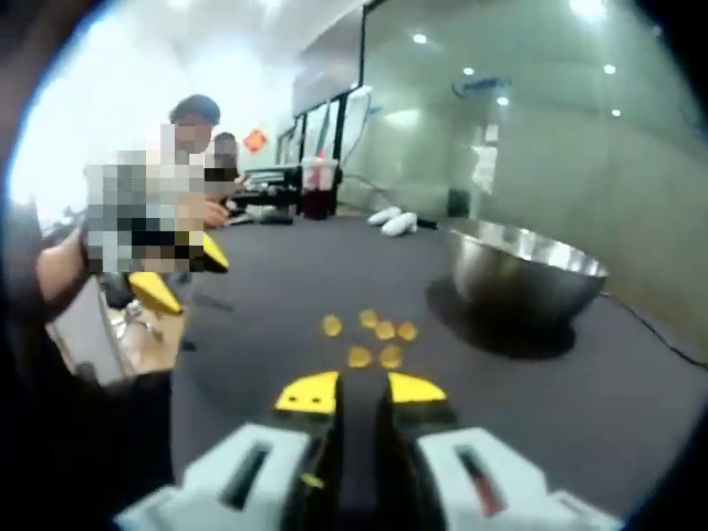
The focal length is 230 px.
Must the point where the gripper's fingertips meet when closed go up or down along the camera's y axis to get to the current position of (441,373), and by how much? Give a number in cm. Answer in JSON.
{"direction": "down", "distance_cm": 2.1}

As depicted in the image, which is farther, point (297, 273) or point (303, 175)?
point (303, 175)

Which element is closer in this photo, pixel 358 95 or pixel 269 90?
pixel 358 95

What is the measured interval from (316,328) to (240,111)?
11.415 ft

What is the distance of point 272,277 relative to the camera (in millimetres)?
276

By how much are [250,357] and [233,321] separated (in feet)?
0.175

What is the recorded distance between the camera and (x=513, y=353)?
0.171 metres

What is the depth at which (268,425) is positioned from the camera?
0.188ft

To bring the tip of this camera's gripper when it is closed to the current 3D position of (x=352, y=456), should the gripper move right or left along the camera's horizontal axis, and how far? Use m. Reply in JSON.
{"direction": "left", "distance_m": 0.018}

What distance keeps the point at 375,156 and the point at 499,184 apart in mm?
723

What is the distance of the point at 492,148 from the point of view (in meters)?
0.571

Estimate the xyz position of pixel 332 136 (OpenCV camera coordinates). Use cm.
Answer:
(-14.1, -56.7, 87.5)

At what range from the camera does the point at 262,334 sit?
0.172 metres

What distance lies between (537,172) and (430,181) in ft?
1.418

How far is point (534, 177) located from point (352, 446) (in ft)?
2.293

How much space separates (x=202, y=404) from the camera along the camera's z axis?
9.7 cm

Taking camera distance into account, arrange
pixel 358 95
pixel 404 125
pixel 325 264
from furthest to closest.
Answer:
pixel 358 95
pixel 404 125
pixel 325 264

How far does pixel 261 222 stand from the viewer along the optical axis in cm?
57.1

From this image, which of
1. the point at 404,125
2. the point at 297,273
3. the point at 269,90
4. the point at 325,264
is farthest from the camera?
the point at 269,90

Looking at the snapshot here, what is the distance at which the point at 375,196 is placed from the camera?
3.827 ft

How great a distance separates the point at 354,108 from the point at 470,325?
1482 mm

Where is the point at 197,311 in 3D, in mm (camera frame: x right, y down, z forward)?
(-165, 42, 183)

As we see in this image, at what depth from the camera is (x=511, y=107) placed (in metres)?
0.465

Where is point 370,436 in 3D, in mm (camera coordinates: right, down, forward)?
(3, 90, 102)

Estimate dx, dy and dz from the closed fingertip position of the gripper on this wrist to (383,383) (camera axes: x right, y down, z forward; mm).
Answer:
(1, 20, 13)

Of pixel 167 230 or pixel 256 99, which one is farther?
pixel 256 99

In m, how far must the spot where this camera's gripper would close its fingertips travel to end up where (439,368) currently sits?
0.055
